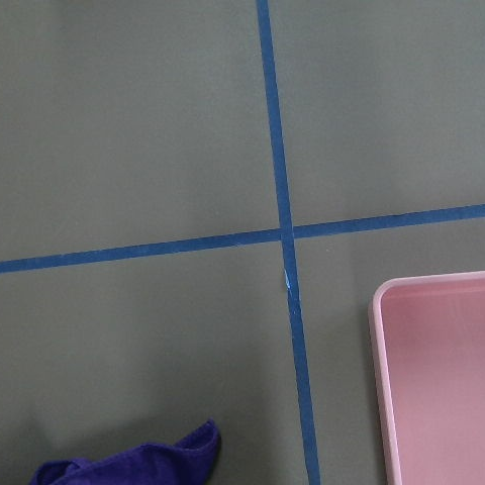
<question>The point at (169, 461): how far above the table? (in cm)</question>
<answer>1.9 centimeters.</answer>
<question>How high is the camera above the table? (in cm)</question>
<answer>38.0 centimeters.</answer>
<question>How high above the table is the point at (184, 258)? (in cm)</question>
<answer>0.0 centimeters.</answer>
